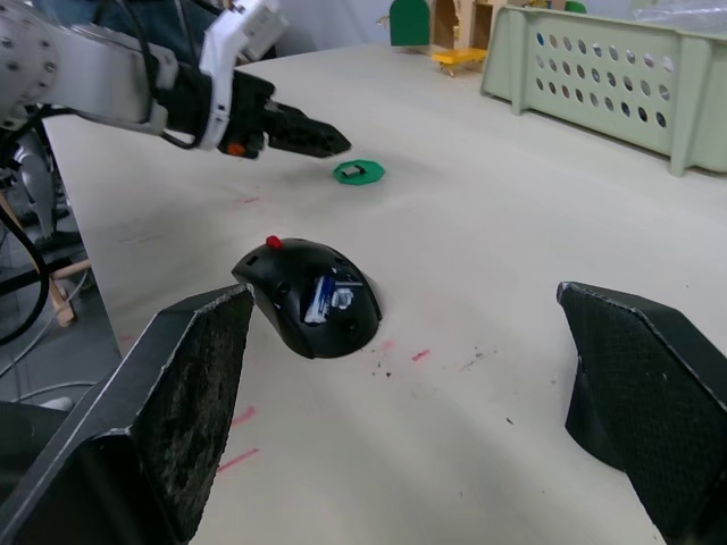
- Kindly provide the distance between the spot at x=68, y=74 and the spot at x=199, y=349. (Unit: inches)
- ~11.1 in
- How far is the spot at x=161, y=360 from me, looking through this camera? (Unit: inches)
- ~2.5 in
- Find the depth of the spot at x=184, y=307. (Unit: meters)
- ~0.076 m
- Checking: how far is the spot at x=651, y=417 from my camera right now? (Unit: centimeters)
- ~7.1 cm
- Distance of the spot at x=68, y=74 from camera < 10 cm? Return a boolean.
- false
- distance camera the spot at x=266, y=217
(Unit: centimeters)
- ~36.6 cm
